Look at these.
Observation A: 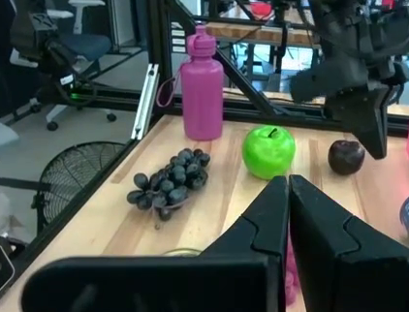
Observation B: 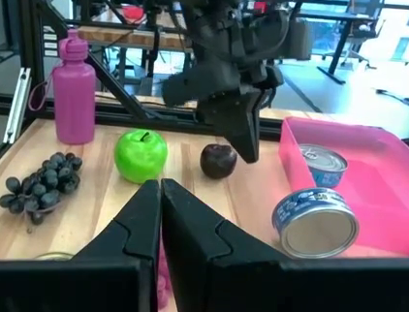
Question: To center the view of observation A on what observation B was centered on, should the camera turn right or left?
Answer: right

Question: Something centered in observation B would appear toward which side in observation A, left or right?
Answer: right

